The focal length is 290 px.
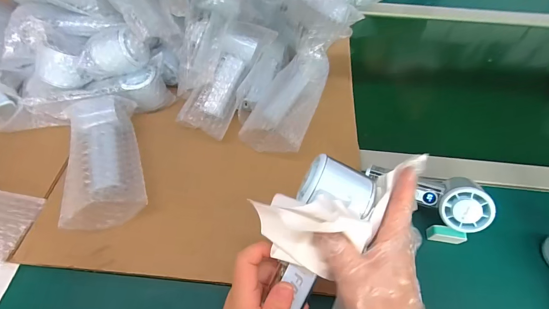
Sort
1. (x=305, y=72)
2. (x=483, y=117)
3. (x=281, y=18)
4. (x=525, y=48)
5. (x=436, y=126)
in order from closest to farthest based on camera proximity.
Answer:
(x=305, y=72), (x=281, y=18), (x=525, y=48), (x=483, y=117), (x=436, y=126)

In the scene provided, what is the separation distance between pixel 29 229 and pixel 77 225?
0.250 ft

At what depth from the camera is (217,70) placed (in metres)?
0.43

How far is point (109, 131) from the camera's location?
421 mm

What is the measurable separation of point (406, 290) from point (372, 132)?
136.7 centimetres

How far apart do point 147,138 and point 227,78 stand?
15.9 centimetres

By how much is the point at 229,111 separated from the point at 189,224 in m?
0.18

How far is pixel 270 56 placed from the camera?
50.4 cm

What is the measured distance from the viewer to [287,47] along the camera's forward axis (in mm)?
520

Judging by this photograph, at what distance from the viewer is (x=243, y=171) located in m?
0.42

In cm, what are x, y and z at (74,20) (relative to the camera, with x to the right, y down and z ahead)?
(-29.2, -19.6, 43.1)

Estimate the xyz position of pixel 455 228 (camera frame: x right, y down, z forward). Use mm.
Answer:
(225, 92, 363)

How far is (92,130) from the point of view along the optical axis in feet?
1.35

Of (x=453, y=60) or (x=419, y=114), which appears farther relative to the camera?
(x=419, y=114)

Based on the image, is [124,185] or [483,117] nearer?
[124,185]

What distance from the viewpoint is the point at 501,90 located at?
3.262 ft

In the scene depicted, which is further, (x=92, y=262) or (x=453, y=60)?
(x=453, y=60)

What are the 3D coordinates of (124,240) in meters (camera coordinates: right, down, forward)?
(-0.189, 0.108, 0.373)

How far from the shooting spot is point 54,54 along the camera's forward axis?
427mm

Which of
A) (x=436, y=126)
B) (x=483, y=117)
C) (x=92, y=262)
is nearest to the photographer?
(x=92, y=262)

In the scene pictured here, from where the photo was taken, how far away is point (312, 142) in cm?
43.9

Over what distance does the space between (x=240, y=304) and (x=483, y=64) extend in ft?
3.76

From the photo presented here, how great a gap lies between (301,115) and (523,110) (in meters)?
0.93
